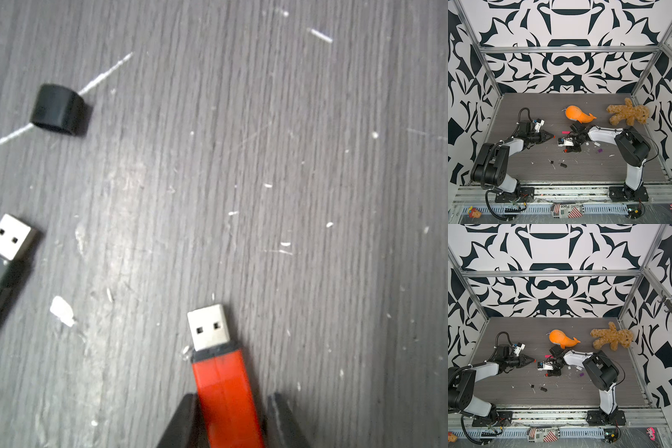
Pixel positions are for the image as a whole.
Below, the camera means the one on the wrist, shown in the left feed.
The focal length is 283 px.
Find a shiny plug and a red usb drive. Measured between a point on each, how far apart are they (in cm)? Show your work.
Shiny plug: at (209, 325), depth ≈ 9.7 cm
Red usb drive: at (225, 383), depth ≈ 9.1 cm
Difference in the image plane ≈ 1.7 cm
Depth difference = 9.7 − 9.1 = 0.6 cm
Distance = √(difference in the image plane² + depth difference²) = √(1.7² + 0.6²) = 1.8 cm
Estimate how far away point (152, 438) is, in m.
0.098
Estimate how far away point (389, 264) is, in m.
0.100
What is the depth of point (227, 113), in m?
0.109
